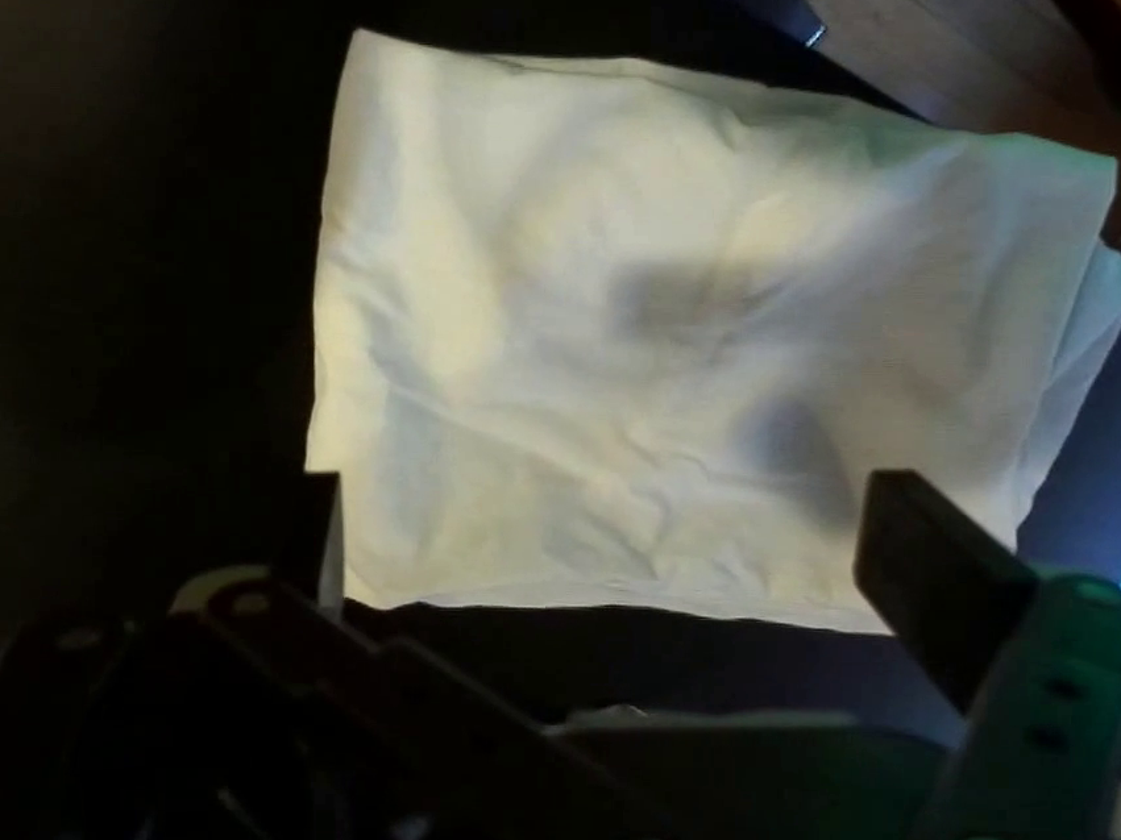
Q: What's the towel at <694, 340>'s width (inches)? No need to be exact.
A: 10
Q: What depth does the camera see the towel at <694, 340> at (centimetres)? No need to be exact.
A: 44
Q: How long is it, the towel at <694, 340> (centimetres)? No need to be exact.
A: 37
